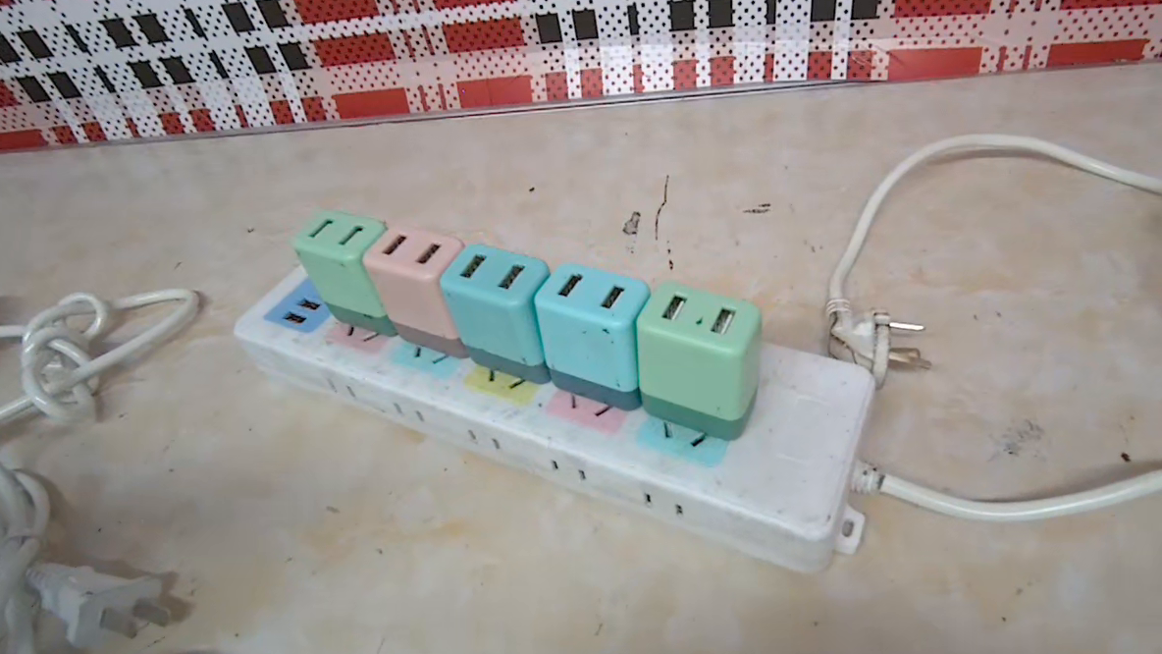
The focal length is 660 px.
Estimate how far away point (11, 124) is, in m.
0.619
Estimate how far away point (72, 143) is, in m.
0.634
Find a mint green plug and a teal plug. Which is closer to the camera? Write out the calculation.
Mint green plug: pixel (699, 330), depth: about 22.3 cm
Teal plug: pixel (489, 285), depth: about 25.3 cm
Compare the depths: 22.3 < 25.3
Answer: mint green plug
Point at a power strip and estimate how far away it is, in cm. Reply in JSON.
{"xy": [758, 494], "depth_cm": 23.4}
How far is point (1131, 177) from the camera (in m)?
0.370
